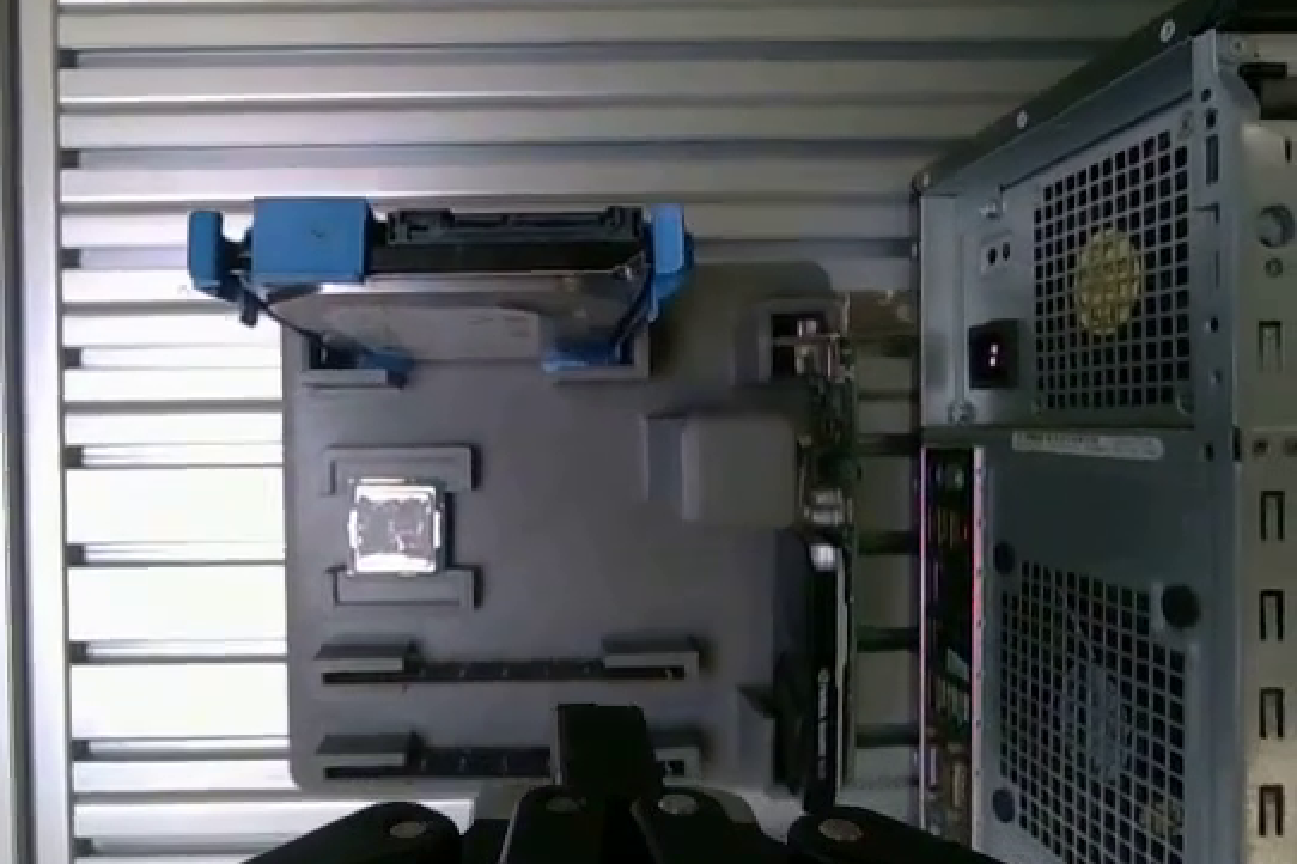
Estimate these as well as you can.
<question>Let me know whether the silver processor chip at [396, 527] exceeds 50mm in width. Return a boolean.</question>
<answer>False</answer>
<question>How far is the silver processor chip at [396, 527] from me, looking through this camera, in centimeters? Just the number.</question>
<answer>35.9</answer>
